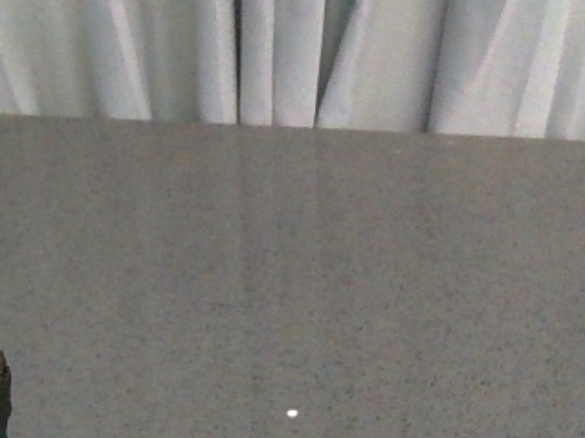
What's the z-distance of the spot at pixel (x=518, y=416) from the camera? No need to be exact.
16 inches
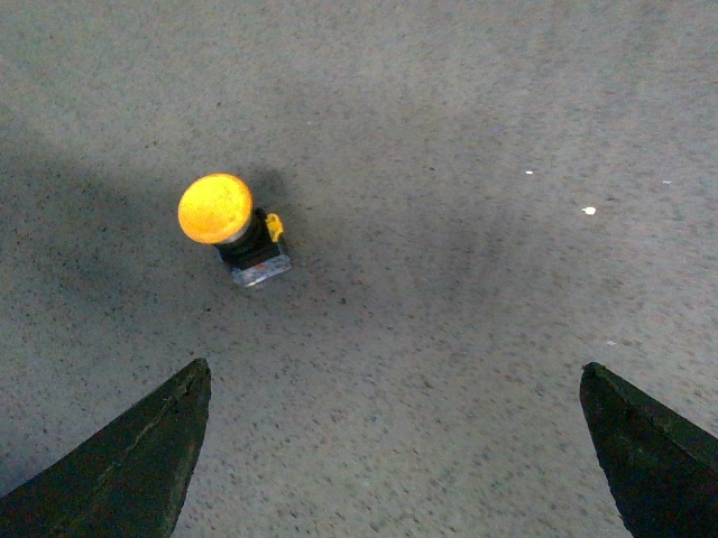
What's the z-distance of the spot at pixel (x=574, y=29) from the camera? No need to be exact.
13 inches
